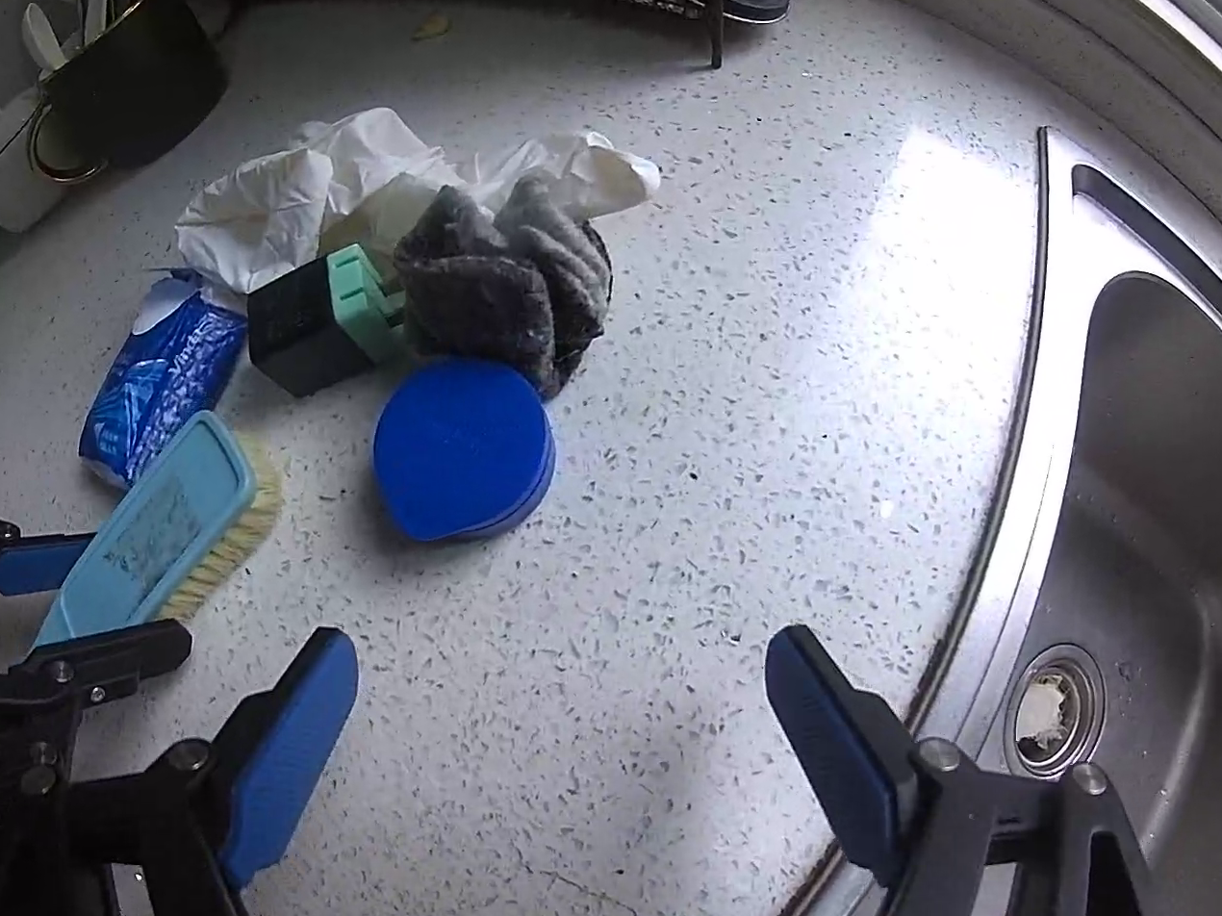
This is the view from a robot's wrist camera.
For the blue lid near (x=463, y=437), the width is 4.5cm.
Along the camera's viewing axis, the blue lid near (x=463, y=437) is 13.9cm out.
